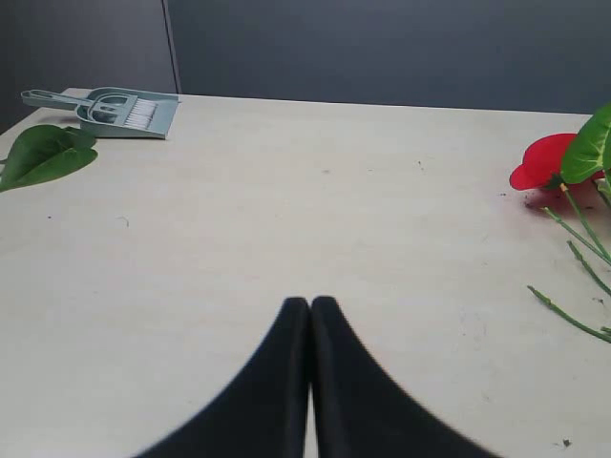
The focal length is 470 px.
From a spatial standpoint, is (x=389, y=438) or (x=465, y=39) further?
(x=465, y=39)

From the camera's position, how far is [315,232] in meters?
0.42

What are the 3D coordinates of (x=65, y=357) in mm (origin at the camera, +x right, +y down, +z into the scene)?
(-154, 96, 306)

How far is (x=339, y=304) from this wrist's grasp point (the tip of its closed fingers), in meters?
0.23

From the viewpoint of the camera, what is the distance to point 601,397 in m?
0.29

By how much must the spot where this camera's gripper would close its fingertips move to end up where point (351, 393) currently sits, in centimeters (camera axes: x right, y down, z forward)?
(0.6, -0.3, -4.5)

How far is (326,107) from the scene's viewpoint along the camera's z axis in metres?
0.65

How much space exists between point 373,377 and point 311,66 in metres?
0.81

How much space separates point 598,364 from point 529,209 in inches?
6.97

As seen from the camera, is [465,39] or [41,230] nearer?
[41,230]

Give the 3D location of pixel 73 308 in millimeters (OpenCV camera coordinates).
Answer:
(-165, 72, 340)

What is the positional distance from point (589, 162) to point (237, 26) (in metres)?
0.63

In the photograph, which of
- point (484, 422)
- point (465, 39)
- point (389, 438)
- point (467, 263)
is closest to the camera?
point (389, 438)

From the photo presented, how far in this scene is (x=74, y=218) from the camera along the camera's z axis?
16.90 inches

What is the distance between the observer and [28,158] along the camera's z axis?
1.613ft

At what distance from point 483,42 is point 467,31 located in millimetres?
33

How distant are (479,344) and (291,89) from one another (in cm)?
64.4

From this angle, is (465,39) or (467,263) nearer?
(467,263)

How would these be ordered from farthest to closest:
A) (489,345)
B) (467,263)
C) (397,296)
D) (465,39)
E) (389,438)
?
(465,39) → (467,263) → (397,296) → (489,345) → (389,438)

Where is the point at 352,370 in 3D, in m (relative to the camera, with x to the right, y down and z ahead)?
(0.008, 0.028, 0.082)

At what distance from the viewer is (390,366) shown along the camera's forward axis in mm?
304

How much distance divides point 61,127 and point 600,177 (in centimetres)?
58.1

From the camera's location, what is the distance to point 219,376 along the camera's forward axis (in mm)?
296

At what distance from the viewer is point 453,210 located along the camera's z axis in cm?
45.0

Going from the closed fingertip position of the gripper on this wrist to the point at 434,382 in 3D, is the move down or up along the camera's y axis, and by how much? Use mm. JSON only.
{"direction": "down", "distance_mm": 77}

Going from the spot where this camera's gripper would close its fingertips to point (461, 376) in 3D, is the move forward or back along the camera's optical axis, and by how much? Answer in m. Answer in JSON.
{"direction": "forward", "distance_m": 0.180}

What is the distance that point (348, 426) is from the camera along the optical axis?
0.213ft
